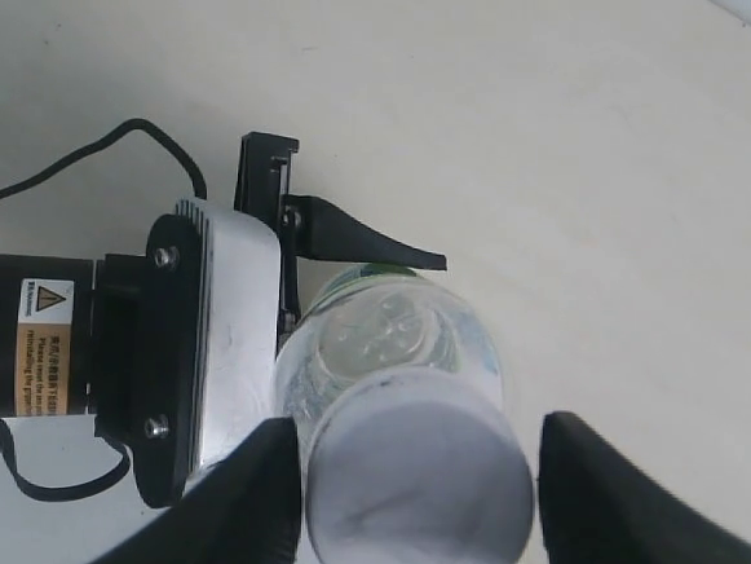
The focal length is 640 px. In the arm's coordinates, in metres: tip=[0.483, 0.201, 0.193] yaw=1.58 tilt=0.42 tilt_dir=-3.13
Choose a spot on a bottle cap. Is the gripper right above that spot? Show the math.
Bottle cap: pixel (420, 499)
Where the gripper would land: (420, 465)
Error right in the image ≈ -0.001 m
Error up in the image ≈ -0.002 m
Image right, in the arm's axes = (cos(yaw), sin(yaw)) = (cos(1.58), sin(1.58)) = (-0.009, 1.000)
Image up, in the arm's axes = (-sin(yaw), cos(yaw)) = (-1.000, -0.009)
Move = error right × image right + error up × image up = -0.001 × (-0.009, 1.000) + (-0.002) × (-1.000, -0.009) = (0.002, -0.001) m
Target = tip + move = (0.483, 0.201) + (0.002, -0.001) = (0.485, 0.200) m
Distance to move = √(0.002² + (-0.001)²) = 0.002 m
Lined up (within 0.02 m)? 0.002 < 0.02, so yes
